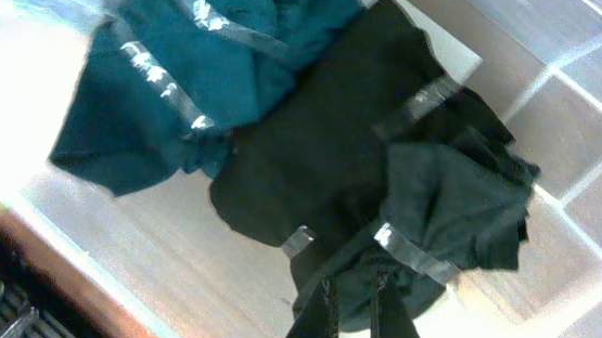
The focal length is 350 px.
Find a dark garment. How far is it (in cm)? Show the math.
Pixel: (127, 144)
Endpoints: (121, 4), (254, 122)
Apparent size = sqrt((254 - 121)^2 + (122 - 4)^2) = 178 px
Real size: about 13.1 cm
Distance from the camera = focal length * real size / apparent size = 350 * 13.1 / 178 = 25.8 cm
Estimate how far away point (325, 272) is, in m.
0.219
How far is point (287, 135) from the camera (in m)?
0.233
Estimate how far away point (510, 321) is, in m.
0.287
